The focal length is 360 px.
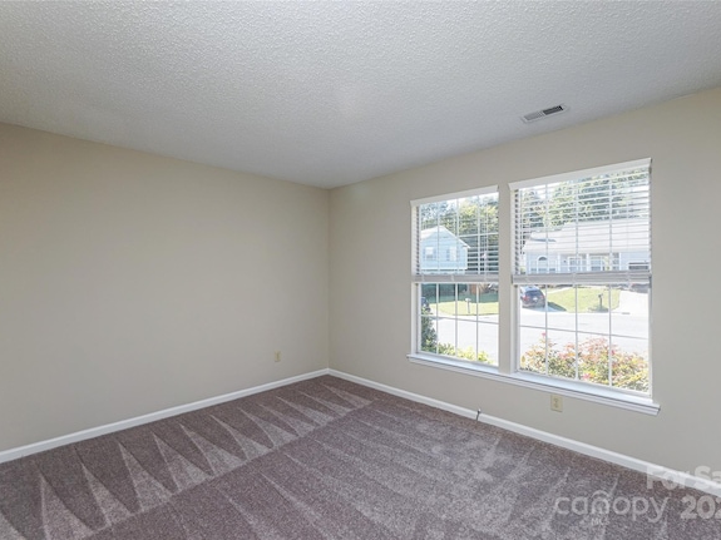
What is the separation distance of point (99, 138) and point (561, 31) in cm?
333

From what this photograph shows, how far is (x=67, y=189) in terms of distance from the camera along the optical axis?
2.95m

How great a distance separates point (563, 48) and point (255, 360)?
3.82 m

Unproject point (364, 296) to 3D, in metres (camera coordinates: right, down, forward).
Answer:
(0.05, 0.31, 4.30)

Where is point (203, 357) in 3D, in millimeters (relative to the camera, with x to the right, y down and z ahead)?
(-1570, 884, 3694)

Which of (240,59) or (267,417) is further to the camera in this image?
(267,417)

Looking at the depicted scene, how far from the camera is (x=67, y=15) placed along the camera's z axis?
5.28 feet

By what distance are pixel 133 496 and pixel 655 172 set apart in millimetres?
3875

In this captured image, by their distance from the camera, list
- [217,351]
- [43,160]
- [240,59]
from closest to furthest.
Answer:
[240,59], [43,160], [217,351]

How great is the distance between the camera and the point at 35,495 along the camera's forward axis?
2.26 meters

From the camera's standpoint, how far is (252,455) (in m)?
2.67

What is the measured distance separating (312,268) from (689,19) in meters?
3.88

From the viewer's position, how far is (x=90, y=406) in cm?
303

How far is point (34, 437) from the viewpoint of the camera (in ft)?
9.15

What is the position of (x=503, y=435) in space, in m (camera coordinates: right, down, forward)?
(1.16, 1.34, 2.87)

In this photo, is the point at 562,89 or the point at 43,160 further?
the point at 43,160

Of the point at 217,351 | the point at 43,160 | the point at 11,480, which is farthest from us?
the point at 217,351

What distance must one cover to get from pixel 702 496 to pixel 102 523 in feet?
11.2

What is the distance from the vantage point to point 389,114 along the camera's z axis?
2.51 meters

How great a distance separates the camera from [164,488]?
229cm

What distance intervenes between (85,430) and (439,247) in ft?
11.3

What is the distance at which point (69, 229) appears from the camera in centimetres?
296
